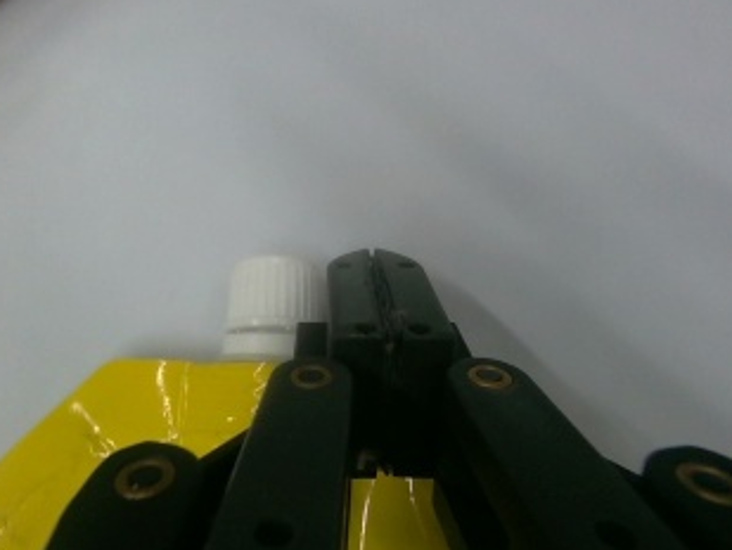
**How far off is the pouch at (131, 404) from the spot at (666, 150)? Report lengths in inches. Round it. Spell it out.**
five inches

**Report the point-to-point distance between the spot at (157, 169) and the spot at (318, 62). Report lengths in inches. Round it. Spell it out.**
two inches

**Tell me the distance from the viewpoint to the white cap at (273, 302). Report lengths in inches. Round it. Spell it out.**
four inches

